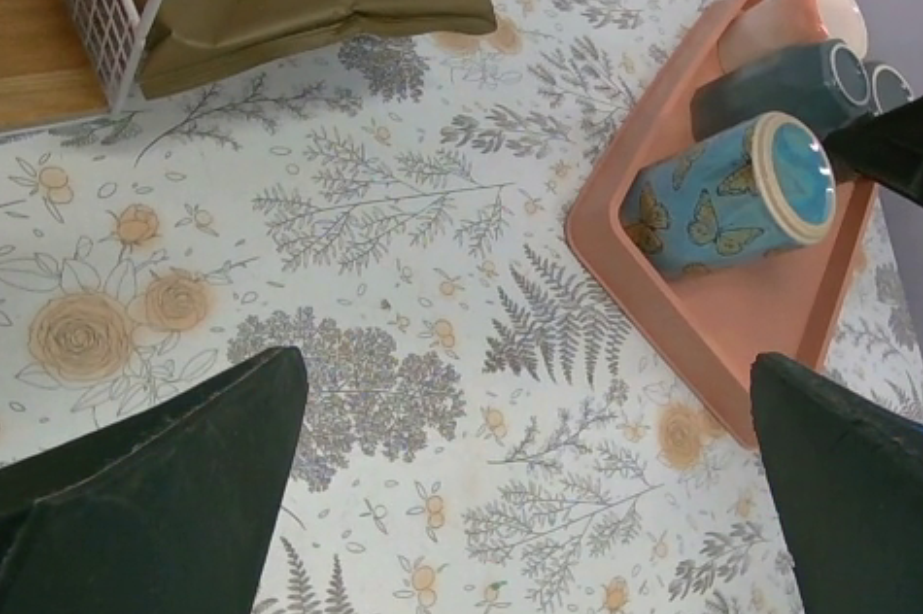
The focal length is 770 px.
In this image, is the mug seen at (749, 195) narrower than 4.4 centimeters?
No.
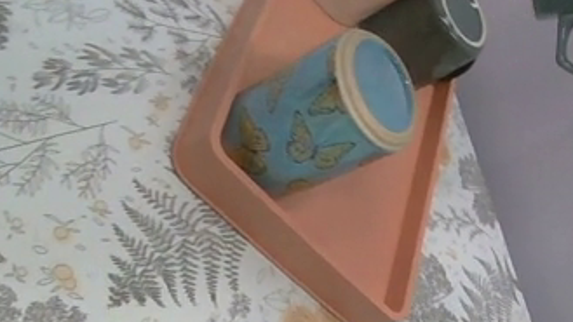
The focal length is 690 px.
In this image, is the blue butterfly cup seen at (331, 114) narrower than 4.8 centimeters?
No.
